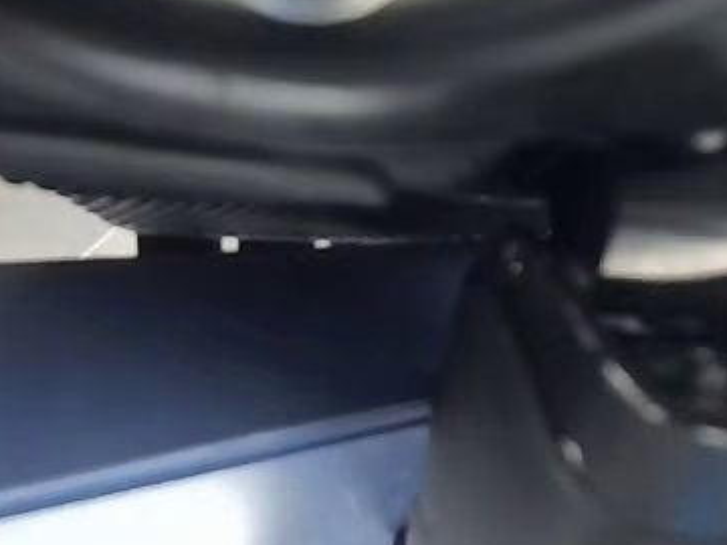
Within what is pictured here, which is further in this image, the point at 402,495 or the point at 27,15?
the point at 402,495

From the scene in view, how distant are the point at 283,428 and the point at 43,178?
0.124 ft

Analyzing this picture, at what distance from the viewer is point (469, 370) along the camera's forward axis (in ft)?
0.20

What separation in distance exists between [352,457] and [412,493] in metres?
0.01

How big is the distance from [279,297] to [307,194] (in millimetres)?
26

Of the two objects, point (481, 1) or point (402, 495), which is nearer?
point (481, 1)

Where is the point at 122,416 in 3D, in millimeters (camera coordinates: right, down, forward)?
(-29, 17, 69)

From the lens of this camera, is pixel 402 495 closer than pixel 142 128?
No

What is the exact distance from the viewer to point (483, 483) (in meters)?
0.06

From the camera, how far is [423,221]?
6.6 cm

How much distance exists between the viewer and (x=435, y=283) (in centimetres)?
9.1

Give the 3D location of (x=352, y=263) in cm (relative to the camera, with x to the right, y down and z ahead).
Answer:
(-0.2, -0.1, 9.1)

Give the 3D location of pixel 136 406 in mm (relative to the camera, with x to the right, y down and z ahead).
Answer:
(-28, 16, 70)

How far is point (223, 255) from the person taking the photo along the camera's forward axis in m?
0.09

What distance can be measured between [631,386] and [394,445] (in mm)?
35

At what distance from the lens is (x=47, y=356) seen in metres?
0.07

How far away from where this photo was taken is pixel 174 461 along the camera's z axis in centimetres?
6.7

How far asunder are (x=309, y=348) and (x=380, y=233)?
0.02 m

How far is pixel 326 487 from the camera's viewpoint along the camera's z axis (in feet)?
0.25

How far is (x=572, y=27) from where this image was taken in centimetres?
5.1
